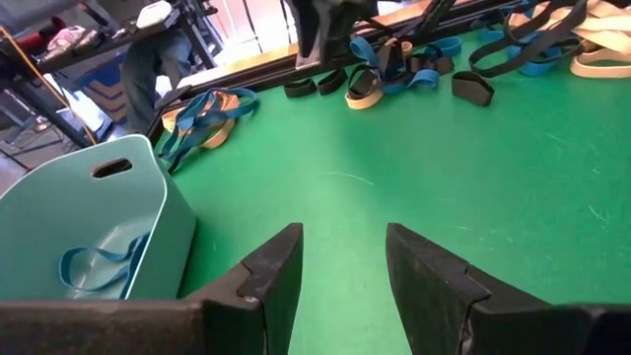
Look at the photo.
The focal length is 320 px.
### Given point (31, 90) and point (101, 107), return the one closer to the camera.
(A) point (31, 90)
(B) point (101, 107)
A

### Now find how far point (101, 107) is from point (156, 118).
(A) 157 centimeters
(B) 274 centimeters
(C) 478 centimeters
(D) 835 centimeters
B

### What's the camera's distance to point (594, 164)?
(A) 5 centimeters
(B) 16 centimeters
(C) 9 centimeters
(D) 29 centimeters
D

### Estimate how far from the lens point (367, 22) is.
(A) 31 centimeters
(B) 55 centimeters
B

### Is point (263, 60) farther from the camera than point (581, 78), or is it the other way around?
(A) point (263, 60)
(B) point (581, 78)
A

